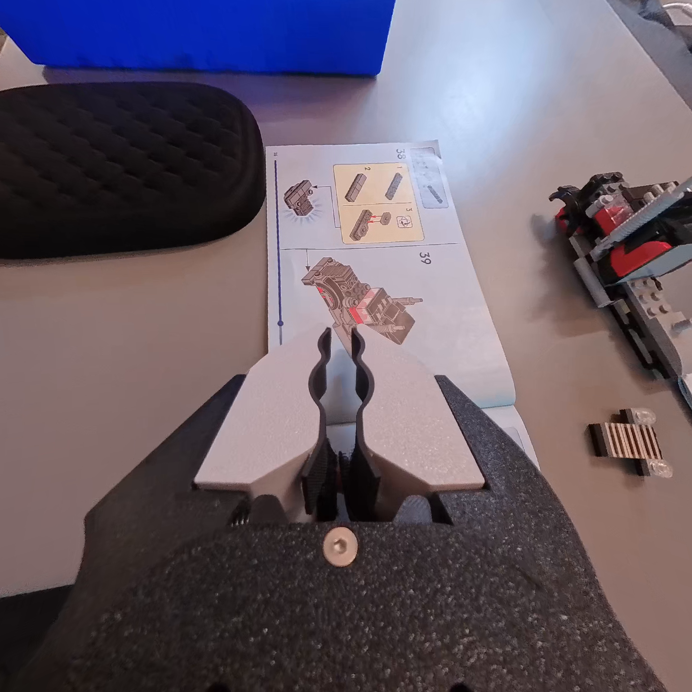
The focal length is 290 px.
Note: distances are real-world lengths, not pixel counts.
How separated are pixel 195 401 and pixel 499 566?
13.9 cm

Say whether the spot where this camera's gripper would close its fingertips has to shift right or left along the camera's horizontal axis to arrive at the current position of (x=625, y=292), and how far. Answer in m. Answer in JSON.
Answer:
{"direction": "right", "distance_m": 0.163}

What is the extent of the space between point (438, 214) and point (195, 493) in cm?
20.3

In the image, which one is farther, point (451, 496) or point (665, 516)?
point (665, 516)

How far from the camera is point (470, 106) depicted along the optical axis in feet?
0.78

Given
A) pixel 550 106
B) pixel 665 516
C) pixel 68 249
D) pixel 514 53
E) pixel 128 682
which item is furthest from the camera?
pixel 514 53

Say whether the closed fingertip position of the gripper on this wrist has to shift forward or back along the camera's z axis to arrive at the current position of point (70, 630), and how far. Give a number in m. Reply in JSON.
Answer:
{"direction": "back", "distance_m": 0.101}

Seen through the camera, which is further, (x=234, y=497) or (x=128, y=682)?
(x=234, y=497)

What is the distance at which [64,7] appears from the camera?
18.7 cm

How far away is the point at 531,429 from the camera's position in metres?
0.15

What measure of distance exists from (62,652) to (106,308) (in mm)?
160

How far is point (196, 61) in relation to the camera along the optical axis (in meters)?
0.22

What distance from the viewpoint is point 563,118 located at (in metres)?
0.24

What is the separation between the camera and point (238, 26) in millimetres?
203

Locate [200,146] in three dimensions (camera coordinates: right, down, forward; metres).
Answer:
(-0.089, -0.122, 0.178)

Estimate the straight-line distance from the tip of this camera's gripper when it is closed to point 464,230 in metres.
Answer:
0.12

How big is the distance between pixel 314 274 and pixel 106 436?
132 mm

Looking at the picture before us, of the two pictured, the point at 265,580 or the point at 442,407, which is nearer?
the point at 265,580

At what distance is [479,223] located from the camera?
0.20m

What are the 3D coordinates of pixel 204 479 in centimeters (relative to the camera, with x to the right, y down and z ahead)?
(-3.1, 2.9, 6.4)

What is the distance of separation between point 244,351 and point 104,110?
182 millimetres

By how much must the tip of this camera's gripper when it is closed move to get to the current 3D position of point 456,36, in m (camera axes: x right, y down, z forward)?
(0.105, -0.280, 0.126)

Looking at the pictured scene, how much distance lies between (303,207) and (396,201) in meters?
0.06

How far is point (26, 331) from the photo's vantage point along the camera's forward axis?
15.1cm

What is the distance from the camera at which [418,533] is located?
0.05 metres

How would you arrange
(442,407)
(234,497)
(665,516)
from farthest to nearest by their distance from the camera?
1. (665,516)
2. (442,407)
3. (234,497)

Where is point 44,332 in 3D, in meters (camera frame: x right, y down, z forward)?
(-0.157, -0.007, 0.151)
